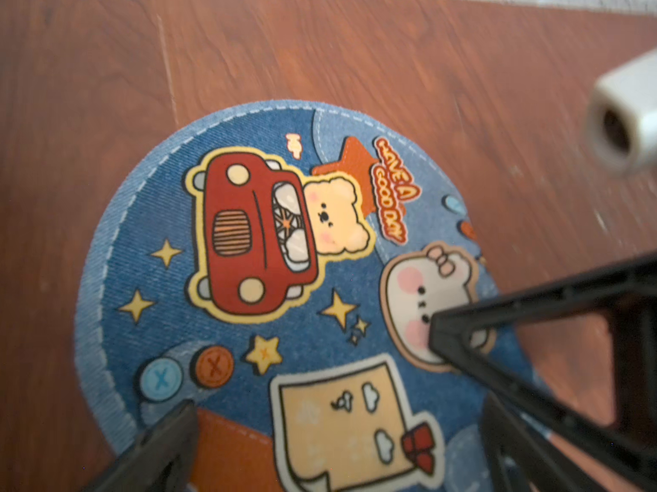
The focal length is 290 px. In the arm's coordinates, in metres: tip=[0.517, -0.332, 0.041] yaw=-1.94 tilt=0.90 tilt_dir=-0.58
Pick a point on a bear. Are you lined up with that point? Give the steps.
Bear: pixel (340, 235)
Spot straight below the gripper: (330, 399)
Error right in the picture ≈ 0.004 m
Error up in the picture ≈ 0.065 m
Picture right, in the arm's axes = (cos(yaw), sin(yaw)) = (cos(-1.94), sin(-1.94)) = (-0.361, -0.933)
Picture up, in the arm's axes = (-sin(yaw), cos(yaw)) = (0.933, -0.361)
Move = error right · picture right + error up · picture up = 0.004 · (-0.361, -0.933) + 0.065 · (0.933, -0.361) = (0.059, -0.027) m
Target = tip + move = (0.517, -0.332) + (0.059, -0.027) = (0.576, -0.359) m
Length of the move = √(0.059² + (-0.027)²) = 0.065 m
Lined up (within 0.02 m)? 0.065 ≥ 0.02, so no
